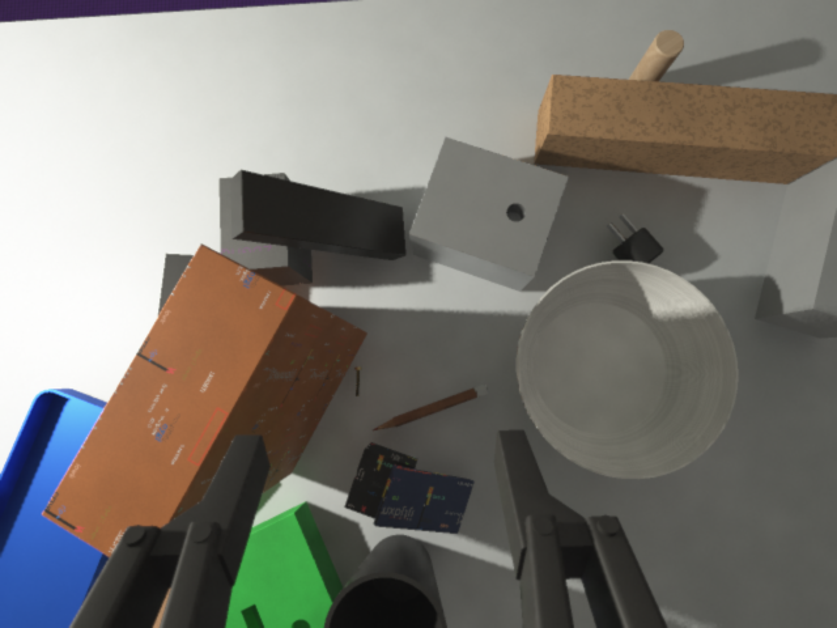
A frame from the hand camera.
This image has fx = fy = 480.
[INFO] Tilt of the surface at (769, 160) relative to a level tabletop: 90°
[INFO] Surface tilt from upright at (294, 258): 0°
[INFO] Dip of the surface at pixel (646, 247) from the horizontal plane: 1°
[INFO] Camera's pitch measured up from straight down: 7°
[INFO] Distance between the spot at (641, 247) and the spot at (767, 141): 4 inches
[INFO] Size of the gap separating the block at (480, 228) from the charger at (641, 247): 2 inches
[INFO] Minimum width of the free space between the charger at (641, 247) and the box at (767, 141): 2 inches
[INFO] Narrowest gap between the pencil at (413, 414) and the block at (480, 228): 3 inches
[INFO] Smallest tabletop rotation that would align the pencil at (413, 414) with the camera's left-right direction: 20°
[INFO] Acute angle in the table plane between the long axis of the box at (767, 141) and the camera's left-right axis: 6°
